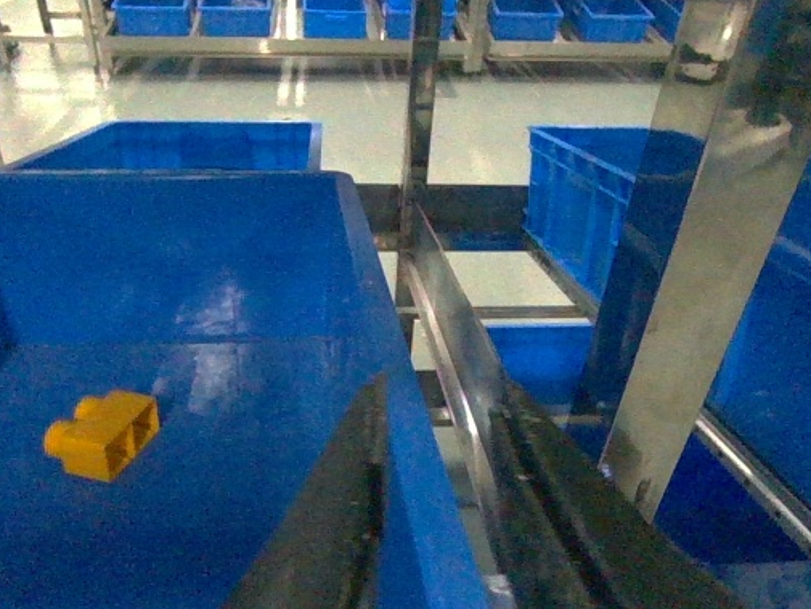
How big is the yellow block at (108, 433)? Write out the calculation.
True size ≈ 5.9 cm
Opposite edges: (78, 403), (132, 458)
Size in the image = √((132 − 78)² + (458 − 403)²) = 77 px
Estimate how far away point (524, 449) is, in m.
0.085
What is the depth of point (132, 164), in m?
1.014
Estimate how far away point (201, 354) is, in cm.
60.7
